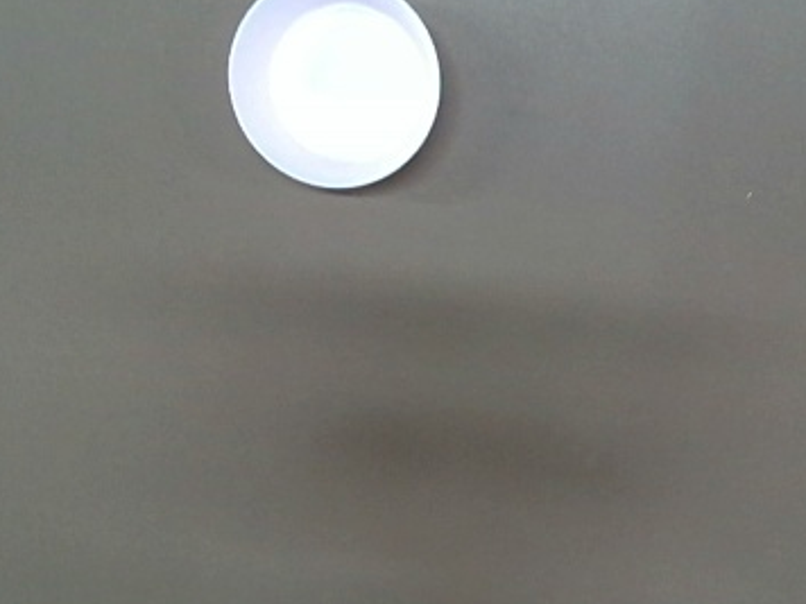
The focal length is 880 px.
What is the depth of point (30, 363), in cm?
57.8
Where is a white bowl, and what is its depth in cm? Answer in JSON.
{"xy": [333, 55], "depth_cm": 52.8}
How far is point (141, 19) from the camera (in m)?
0.53
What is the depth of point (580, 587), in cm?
61.0
